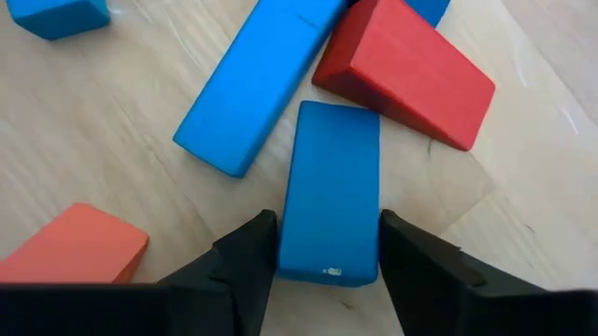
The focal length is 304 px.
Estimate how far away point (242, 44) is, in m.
0.096
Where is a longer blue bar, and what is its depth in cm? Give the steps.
Location: (264, 79)
Edges: (228, 49), (295, 90)
Size in the image = sqrt((295 - 228)^2 + (90 - 49)^2) = 79 px
Physical size: about 2.5 cm
Depth = focal length * physical size / size in the image = 304 * 2.5 / 79 = 9.6 cm
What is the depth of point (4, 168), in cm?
10.4
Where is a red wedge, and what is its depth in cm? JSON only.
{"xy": [405, 69], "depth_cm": 9.4}
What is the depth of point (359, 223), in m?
0.094
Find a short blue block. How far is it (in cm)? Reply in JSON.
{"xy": [333, 190], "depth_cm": 9.6}
